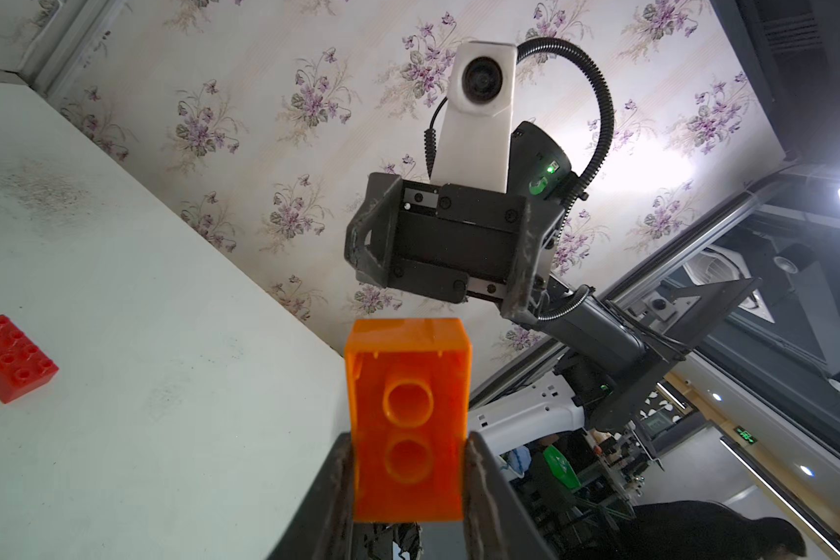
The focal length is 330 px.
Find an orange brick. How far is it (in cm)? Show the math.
Location: (408, 359)
Edge pixels: (351, 420), (466, 420)
Size in pixels = 466 - 351 = 115 px
Actual size ≈ 3.1 cm
Depth = focal length × actual size / size in pixels = 330 × 3.1 / 115 = 8.9 cm
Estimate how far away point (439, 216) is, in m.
0.208
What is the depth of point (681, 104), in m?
0.653
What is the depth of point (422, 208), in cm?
21.2
